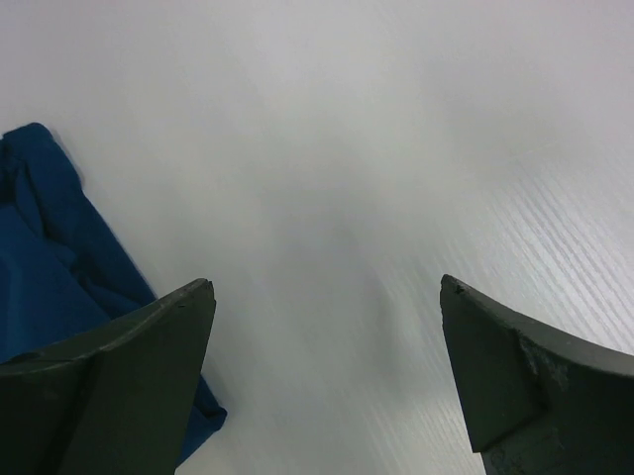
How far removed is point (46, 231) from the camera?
0.675ft

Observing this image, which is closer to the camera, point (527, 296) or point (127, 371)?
point (127, 371)

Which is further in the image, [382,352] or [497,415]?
[382,352]

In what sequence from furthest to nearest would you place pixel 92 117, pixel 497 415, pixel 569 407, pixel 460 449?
pixel 92 117 > pixel 460 449 > pixel 497 415 > pixel 569 407

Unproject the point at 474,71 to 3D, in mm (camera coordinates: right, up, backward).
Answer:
(80, 88, -202)

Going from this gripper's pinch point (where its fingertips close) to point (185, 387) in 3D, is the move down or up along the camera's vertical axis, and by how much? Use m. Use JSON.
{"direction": "down", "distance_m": 0.027}

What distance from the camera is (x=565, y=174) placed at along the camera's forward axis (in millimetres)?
188

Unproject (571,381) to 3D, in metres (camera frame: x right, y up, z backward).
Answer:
(0.044, -0.025, -0.068)

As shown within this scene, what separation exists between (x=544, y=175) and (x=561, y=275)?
0.049 metres

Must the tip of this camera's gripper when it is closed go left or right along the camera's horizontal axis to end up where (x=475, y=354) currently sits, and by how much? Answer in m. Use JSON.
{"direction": "right", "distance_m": 0.043}

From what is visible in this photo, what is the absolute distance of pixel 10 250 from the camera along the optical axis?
196 millimetres

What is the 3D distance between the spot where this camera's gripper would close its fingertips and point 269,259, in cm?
6.2

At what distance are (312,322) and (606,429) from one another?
0.146m

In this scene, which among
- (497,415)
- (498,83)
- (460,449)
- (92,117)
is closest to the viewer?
(497,415)

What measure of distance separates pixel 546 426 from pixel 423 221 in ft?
0.422

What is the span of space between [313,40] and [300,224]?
10.7 cm

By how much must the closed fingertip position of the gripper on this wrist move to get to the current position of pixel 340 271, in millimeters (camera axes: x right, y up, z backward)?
(8, 2, -49)

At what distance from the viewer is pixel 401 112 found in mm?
205

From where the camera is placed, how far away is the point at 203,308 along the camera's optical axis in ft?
0.448

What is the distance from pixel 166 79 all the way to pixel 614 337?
0.893 ft

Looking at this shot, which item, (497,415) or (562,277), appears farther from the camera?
(562,277)

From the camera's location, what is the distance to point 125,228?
219mm

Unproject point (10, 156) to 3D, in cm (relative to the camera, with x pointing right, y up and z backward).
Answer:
(-17.1, 4.5, -21.0)

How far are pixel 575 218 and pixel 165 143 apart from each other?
221 millimetres

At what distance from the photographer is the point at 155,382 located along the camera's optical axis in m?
0.100

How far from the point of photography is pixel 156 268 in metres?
0.213

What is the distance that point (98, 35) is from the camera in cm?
24.2
